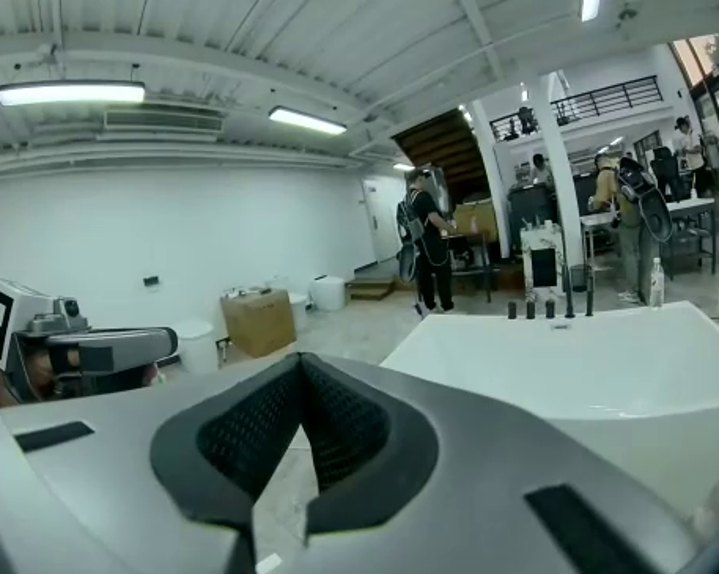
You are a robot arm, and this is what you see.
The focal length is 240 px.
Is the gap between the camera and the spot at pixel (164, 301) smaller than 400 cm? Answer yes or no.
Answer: yes
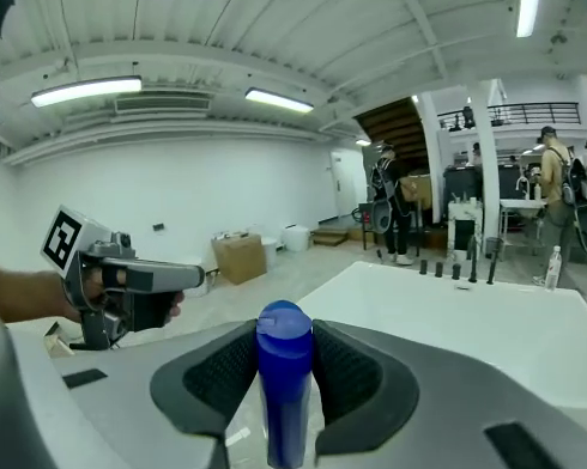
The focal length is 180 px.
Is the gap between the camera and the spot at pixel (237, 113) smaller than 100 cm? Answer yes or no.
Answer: no
